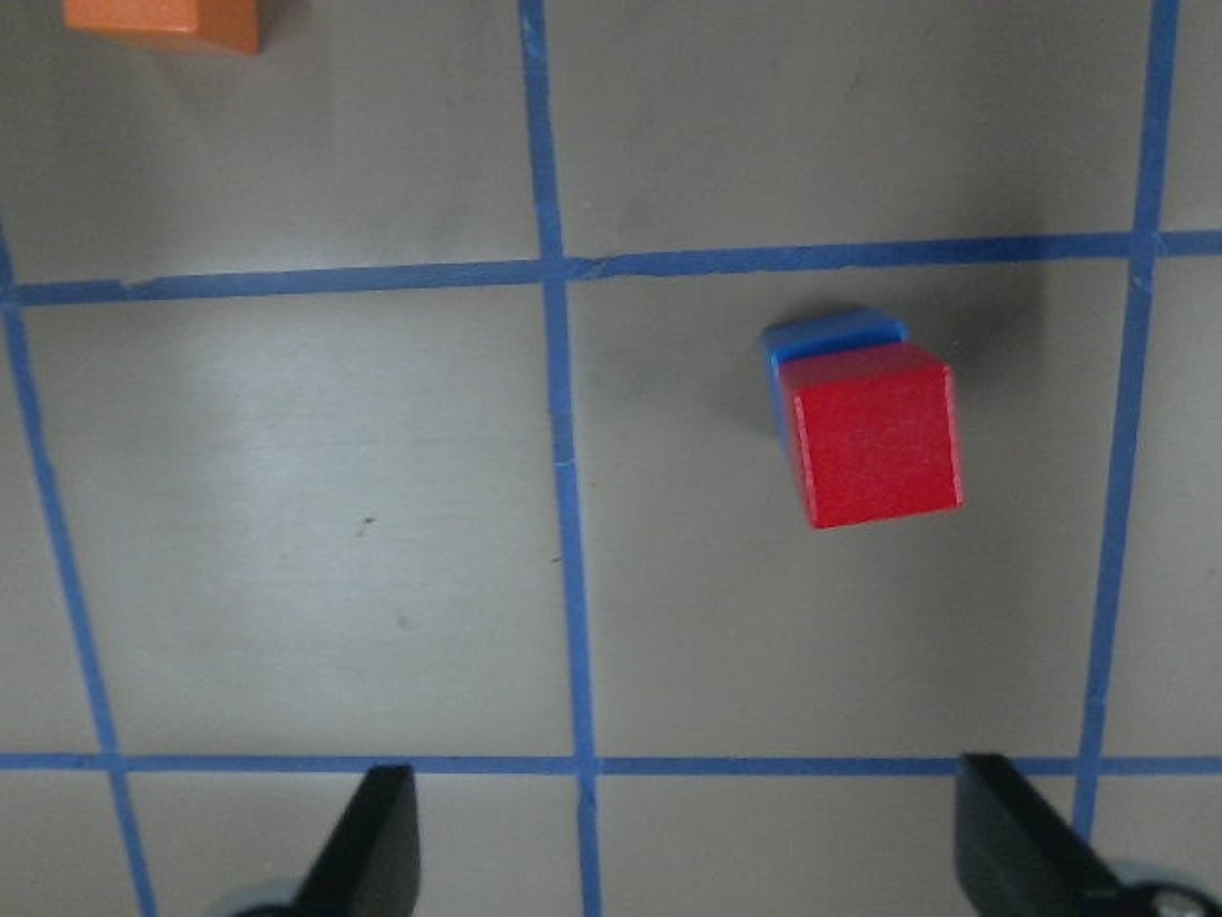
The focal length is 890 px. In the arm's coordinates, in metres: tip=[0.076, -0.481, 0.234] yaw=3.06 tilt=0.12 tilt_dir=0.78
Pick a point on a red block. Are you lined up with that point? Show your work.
Red block: at (871, 409)
Going straight down, the gripper lands at: (684, 480)
Offset right in the picture ≈ 0.060 m
Offset up in the picture ≈ 0.045 m
Picture right, in the arm's axes = (cos(yaw), sin(yaw)) = (cos(3.06), sin(3.06)) = (-0.997, 0.082)
Picture up, in the arm's axes = (-sin(yaw), cos(yaw)) = (-0.082, -0.997)
Move = offset right × picture right + offset up × picture up = 0.060 × (-0.997, 0.082) + 0.045 × (-0.082, -0.997) = (-0.064, -0.040) m
Target = tip + move = (0.076, -0.481) + (-0.064, -0.040) = (0.012, -0.521) m
Distance to move = √((-0.064)² + (-0.040)²) = 0.075 m
Lined up (within 0.02 m)? 0.075 ≥ 0.02, so no
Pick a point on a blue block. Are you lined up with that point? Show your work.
Blue block: at (854, 329)
Going straight down, the gripper lands at: (684, 480)
Offset right in the picture ≈ 0.063 m
Offset up in the picture ≈ 0.068 m
Picture right, in the arm's axes = (cos(yaw), sin(yaw)) = (cos(3.06), sin(3.06)) = (-0.997, 0.082)
Picture up, in the arm's axes = (-sin(yaw), cos(yaw)) = (-0.082, -0.997)
Move = offset right × picture right + offset up × picture up = 0.063 × (-0.997, 0.082) + 0.068 × (-0.082, -0.997) = (-0.068, -0.063) m
Target = tip + move = (0.076, -0.481) + (-0.068, -0.063) = (0.008, -0.544) m
Distance to move = √((-0.068)² + (-0.063)²) = 0.093 m
Lined up (within 0.02 m)? 0.093 ≥ 0.02, so no
